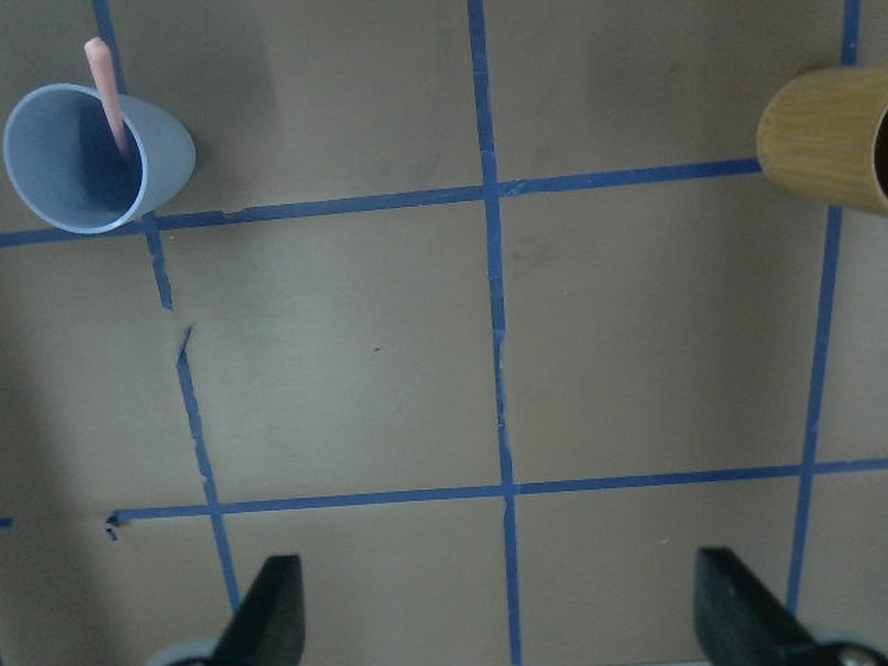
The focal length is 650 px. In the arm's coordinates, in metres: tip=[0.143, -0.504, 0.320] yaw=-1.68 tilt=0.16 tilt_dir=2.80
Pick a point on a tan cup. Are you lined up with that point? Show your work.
Tan cup: pixel (822, 149)
Spot straight below the gripper: (479, 297)
Gap right in the picture ≈ 0.188 m
Gap up in the picture ≈ 0.099 m
Picture right, in the arm's axes = (cos(yaw), sin(yaw)) = (cos(-1.68), sin(-1.68)) = (-0.109, -0.994)
Picture up, in the arm's axes = (-sin(yaw), cos(yaw)) = (0.994, -0.109)
Move = gap right * picture right + gap up * picture up = 0.188 * (-0.109, -0.994) + 0.099 * (0.994, -0.109) = (0.078, -0.198) m
Target = tip + move = (0.143, -0.504) + (0.078, -0.198) = (0.221, -0.702) m
Length of the move = sqrt(0.078^2 + (-0.198)^2) = 0.213 m
Lined up (within 0.02 m)? 0.213 >= 0.02, so no
